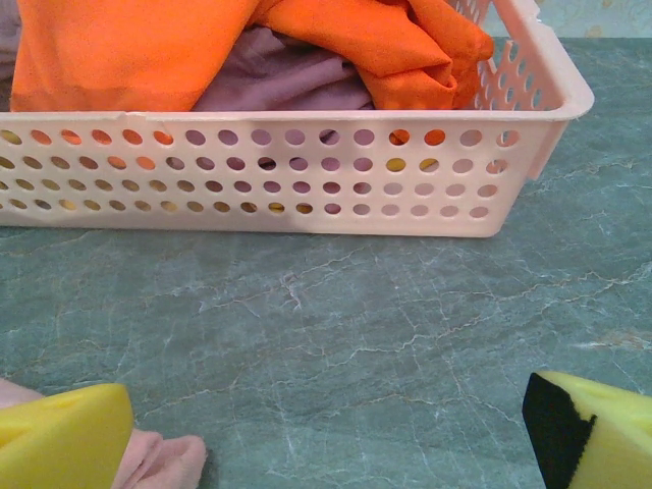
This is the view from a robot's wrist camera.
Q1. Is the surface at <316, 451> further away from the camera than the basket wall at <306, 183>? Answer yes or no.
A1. No.

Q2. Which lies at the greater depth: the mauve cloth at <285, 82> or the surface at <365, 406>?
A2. The mauve cloth at <285, 82>.

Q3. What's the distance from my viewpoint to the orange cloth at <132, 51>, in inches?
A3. About 7.0 in.

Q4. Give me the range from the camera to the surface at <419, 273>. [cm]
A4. About 20.6 cm.

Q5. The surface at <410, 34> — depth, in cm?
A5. About 20.2 cm.

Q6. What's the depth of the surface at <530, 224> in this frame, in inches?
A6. About 8.8 in.

